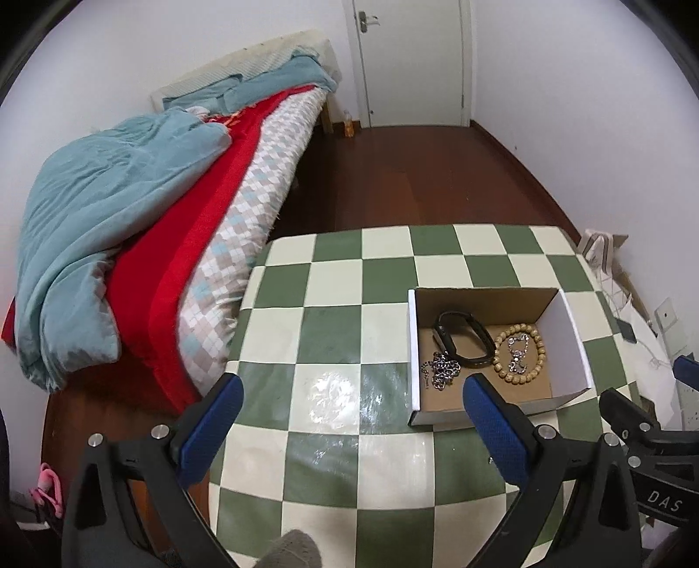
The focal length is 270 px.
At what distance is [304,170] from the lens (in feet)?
4.940

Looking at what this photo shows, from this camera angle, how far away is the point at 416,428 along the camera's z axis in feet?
0.785

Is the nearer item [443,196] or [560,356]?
[560,356]

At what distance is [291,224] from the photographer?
1179 mm

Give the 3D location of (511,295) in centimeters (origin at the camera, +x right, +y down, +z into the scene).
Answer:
(16.8, -0.1, 24.7)

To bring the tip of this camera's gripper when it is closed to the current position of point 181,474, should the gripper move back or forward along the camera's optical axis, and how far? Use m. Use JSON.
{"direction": "back", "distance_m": 0.078}

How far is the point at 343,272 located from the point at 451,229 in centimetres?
19.0

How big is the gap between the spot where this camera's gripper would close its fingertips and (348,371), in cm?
16.3

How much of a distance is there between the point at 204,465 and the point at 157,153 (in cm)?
78.7

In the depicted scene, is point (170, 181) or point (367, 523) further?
point (170, 181)

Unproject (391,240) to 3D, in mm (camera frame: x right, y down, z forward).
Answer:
(60, -84, 399)

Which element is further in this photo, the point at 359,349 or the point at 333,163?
the point at 333,163

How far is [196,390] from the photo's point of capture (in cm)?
35.4

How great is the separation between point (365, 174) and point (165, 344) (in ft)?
4.409

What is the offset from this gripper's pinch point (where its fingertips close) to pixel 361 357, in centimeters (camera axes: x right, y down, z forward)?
(1.1, 3.4, 16.4)

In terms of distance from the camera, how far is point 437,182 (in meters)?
1.275

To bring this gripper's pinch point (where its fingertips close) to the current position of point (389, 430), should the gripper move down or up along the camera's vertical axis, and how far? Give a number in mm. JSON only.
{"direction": "down", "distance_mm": 99}

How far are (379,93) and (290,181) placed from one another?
1.627 meters

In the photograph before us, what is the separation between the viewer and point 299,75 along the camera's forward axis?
1.258 meters

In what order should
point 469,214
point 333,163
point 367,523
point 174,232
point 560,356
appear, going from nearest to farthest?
point 367,523 < point 560,356 < point 174,232 < point 469,214 < point 333,163

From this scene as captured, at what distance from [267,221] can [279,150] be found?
328 millimetres

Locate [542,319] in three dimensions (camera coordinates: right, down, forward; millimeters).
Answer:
(231, 27, 265)

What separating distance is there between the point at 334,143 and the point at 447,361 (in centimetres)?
191.2

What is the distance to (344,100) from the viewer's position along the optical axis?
168.1cm

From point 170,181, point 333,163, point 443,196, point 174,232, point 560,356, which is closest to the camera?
point 560,356

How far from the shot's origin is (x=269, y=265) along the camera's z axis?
1.310 feet

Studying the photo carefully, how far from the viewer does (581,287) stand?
303mm
